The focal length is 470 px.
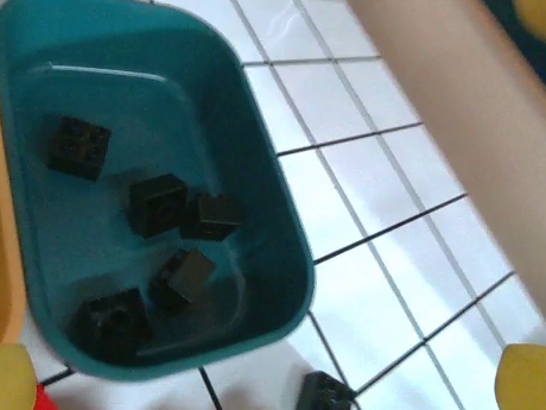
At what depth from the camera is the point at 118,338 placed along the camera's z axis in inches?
9.99

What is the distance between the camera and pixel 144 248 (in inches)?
12.10

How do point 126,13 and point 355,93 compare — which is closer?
point 126,13

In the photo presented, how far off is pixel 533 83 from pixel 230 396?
1.589ft

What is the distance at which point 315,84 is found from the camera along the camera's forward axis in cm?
49.7

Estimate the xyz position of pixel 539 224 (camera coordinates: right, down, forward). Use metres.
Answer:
(0.317, 0.022, 0.566)

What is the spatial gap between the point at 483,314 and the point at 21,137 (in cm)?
43.8

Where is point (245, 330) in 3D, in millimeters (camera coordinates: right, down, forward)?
(-18, 82, 308)

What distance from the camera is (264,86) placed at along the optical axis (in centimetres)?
45.2

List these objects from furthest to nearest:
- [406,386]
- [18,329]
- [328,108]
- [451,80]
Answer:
[451,80]
[328,108]
[406,386]
[18,329]

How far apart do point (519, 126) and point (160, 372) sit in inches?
20.31

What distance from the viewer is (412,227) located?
1.560 feet

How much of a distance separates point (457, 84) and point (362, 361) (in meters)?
0.40

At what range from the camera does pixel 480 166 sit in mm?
601

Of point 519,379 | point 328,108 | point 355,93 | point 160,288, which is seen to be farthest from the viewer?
point 355,93

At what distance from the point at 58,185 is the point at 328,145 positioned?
259 millimetres

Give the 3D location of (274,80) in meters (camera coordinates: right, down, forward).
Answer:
(0.002, -0.124, 0.466)

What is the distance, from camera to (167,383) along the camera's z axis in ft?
0.92

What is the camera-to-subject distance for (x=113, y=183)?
316 mm

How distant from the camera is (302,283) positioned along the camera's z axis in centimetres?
29.0

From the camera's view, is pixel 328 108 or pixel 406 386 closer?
pixel 406 386

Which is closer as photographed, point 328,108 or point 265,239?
point 265,239

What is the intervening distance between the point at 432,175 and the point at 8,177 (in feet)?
1.46
